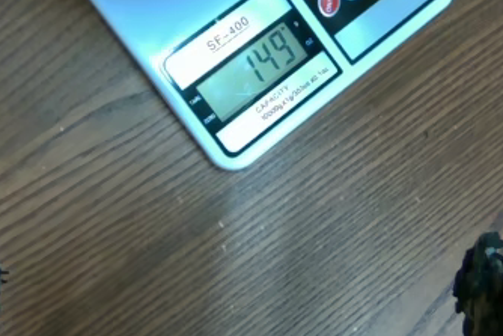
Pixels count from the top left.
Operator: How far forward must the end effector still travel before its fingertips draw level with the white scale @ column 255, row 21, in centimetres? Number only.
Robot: 14.9
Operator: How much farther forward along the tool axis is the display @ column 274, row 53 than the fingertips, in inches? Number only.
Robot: 5.6
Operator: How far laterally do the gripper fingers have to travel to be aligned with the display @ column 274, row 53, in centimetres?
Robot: 1.8 to the right
